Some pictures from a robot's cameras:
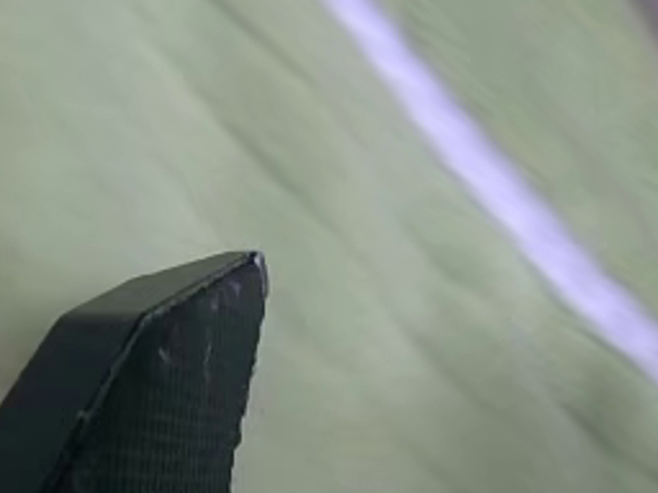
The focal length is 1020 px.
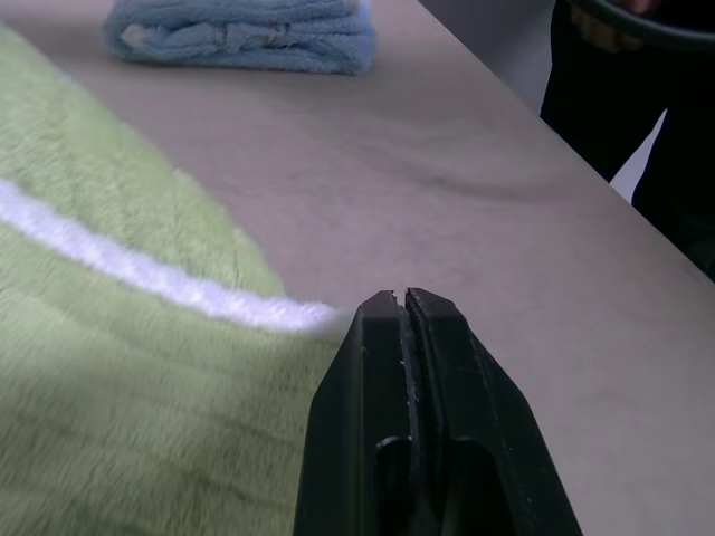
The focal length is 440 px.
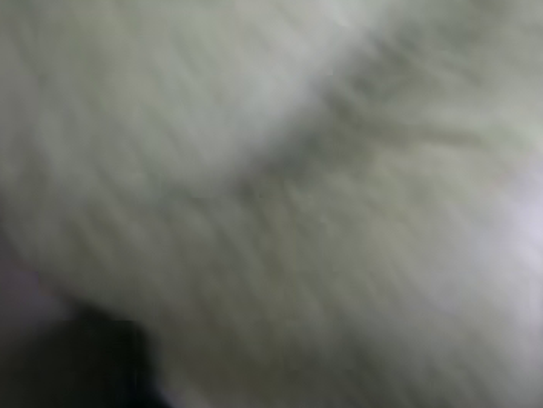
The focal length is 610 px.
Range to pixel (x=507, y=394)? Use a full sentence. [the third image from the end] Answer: The image puts pixel (x=507, y=394) at a depth of 153 millimeters.
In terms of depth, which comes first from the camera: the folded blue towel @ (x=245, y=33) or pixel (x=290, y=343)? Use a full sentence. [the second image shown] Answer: When the folded blue towel @ (x=245, y=33) and pixel (x=290, y=343) are compared by distance to the camera, the closer is pixel (x=290, y=343).
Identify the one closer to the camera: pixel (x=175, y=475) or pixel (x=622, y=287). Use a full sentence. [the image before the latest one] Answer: In the depth comparison of pixel (x=175, y=475) and pixel (x=622, y=287), the closer one is pixel (x=175, y=475).
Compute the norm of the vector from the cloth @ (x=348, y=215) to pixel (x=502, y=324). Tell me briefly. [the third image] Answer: Straight-line distance, the cloth @ (x=348, y=215) to pixel (x=502, y=324): 22 millimeters.
